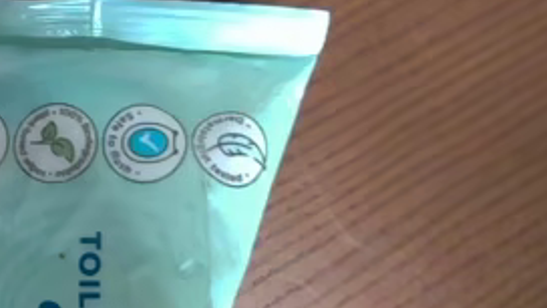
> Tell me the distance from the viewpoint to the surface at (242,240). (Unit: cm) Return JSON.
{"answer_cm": 12.5}
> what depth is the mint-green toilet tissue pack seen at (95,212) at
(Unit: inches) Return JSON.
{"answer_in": 4.2}
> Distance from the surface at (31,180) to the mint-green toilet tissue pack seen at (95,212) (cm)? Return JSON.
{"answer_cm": 1.2}
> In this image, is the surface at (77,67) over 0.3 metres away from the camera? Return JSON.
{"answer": false}
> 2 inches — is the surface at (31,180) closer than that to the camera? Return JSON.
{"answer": false}
